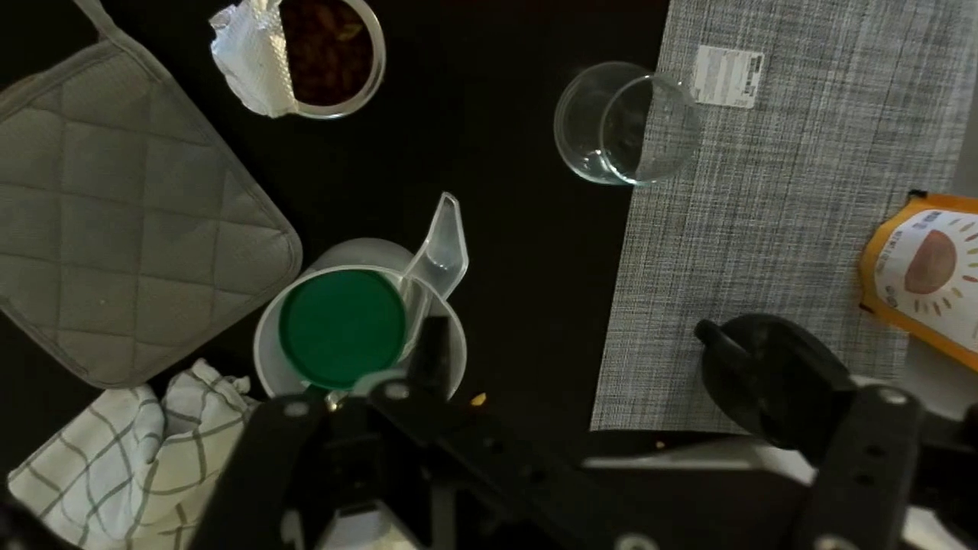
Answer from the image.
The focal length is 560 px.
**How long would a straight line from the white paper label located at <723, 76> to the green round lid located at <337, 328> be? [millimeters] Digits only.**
376

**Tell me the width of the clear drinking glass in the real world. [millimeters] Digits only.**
97

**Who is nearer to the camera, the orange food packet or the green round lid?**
green round lid

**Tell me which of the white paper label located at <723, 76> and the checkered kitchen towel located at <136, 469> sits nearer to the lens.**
checkered kitchen towel

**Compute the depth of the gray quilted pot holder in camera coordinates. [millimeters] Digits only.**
419

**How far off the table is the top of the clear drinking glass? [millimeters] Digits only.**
23

